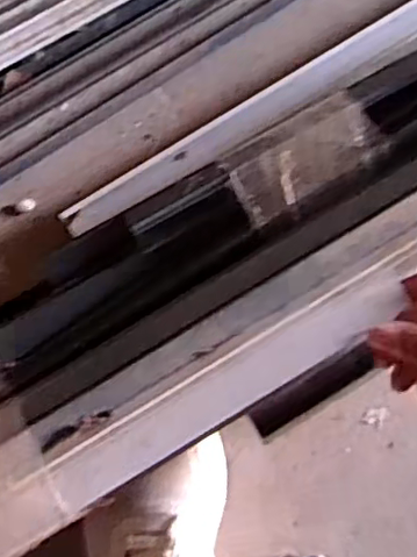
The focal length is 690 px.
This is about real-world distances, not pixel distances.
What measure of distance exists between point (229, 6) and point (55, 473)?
1.186 ft

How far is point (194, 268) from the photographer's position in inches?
18.21

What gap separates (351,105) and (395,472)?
0.323 m

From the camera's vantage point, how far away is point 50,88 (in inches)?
20.42

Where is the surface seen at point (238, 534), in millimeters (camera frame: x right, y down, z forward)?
(24, 205, 576)

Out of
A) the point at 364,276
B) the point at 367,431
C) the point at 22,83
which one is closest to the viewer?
the point at 364,276

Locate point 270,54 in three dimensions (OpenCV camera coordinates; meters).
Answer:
(0.049, -0.178, 0.539)

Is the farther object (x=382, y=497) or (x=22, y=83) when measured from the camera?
(x=382, y=497)

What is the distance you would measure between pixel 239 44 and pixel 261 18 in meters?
0.027

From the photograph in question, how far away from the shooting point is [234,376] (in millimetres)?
435

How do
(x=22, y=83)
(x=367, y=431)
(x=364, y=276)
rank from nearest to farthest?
(x=364, y=276), (x=22, y=83), (x=367, y=431)

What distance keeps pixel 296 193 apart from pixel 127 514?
265 mm

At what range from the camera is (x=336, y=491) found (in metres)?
0.597

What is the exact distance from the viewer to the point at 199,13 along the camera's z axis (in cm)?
52.9

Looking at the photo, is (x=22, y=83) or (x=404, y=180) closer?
(x=404, y=180)

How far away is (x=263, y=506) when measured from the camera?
0.580m

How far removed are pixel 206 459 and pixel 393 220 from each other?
24.2cm

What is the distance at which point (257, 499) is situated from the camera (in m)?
0.578

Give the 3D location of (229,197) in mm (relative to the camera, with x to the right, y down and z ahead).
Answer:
(14, -54, 452)

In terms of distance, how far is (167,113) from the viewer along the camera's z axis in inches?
21.24

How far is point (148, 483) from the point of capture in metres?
0.525

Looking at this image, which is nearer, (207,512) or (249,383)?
(249,383)

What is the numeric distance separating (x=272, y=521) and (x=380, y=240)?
0.279 m
